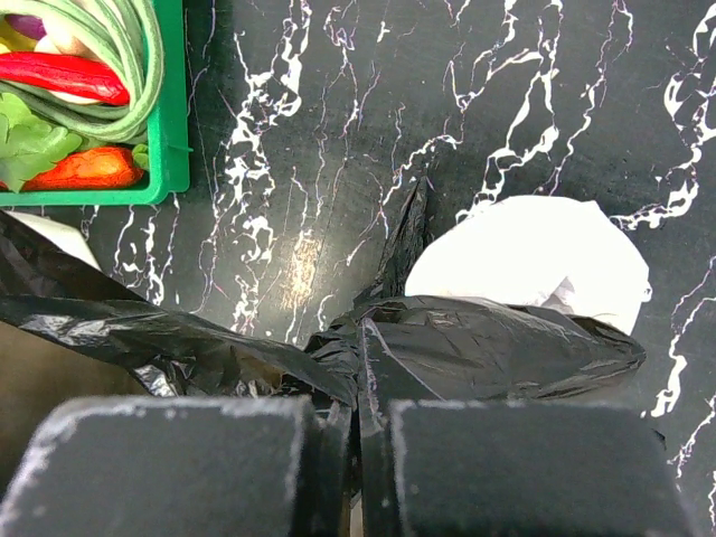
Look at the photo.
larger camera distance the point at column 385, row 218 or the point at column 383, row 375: the point at column 385, row 218
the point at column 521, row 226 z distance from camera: 24.9 centimetres
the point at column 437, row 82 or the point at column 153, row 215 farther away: the point at column 153, row 215
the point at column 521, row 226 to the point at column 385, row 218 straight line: 14.9 centimetres
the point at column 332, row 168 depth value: 38.4 centimetres
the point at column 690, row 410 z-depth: 33.9 centimetres
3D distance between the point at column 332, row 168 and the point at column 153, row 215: 19.1 centimetres
